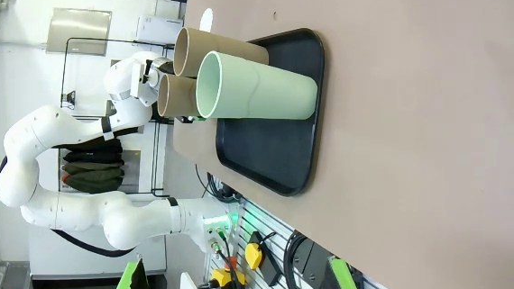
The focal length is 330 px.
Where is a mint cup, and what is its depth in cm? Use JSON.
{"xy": [236, 87], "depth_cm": 38.2}
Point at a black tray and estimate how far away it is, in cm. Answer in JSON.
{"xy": [268, 150], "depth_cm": 57.5}
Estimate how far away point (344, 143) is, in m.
0.409
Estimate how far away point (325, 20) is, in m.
0.430
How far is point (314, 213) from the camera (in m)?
0.465
